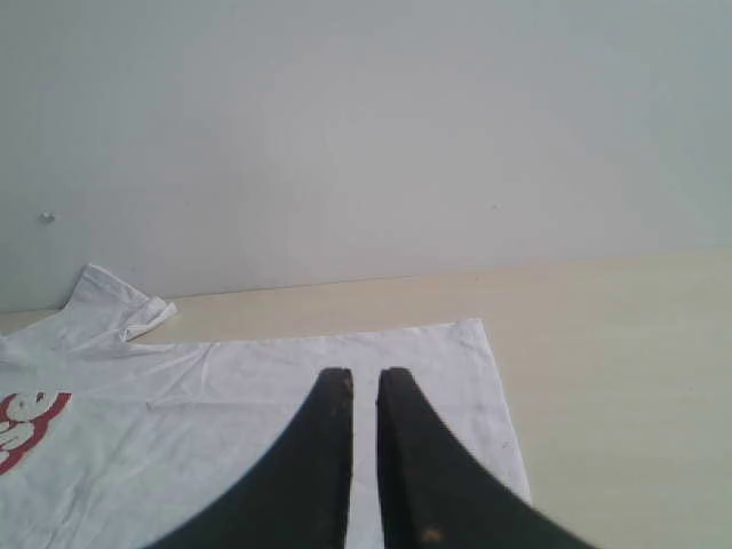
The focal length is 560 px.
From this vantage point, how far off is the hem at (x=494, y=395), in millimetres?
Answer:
464 millimetres
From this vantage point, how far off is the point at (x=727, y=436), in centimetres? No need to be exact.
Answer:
39 centimetres
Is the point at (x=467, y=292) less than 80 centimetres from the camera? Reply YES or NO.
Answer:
YES
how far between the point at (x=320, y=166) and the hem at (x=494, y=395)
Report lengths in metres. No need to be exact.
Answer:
0.30 metres
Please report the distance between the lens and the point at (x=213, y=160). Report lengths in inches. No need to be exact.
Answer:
24 inches
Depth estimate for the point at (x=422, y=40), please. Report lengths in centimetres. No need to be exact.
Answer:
55 centimetres
